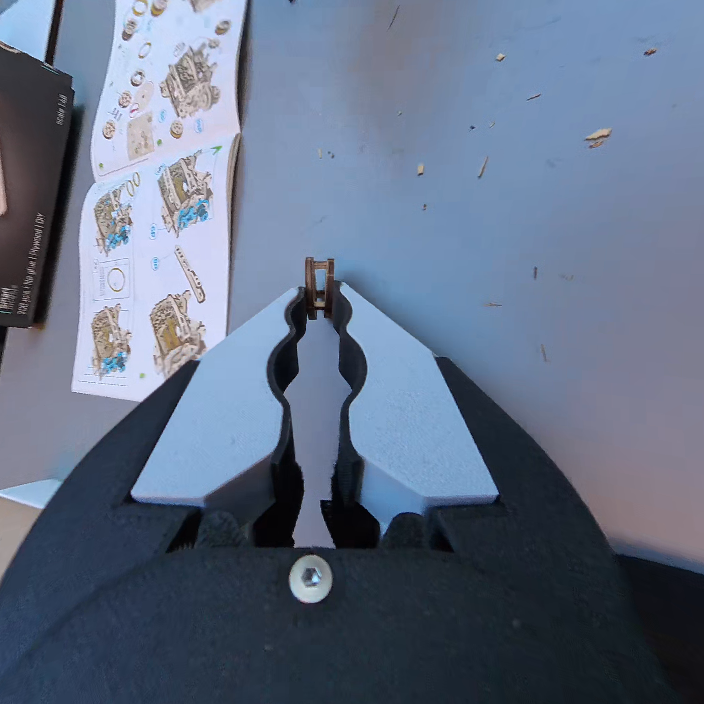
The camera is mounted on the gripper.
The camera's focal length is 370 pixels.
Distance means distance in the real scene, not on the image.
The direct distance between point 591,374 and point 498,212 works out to 0.06 m.
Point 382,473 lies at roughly 0.07 m from the camera.
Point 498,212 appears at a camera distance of 0.14 m.
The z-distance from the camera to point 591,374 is 0.12 m.
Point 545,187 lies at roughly 0.13 m from the camera.
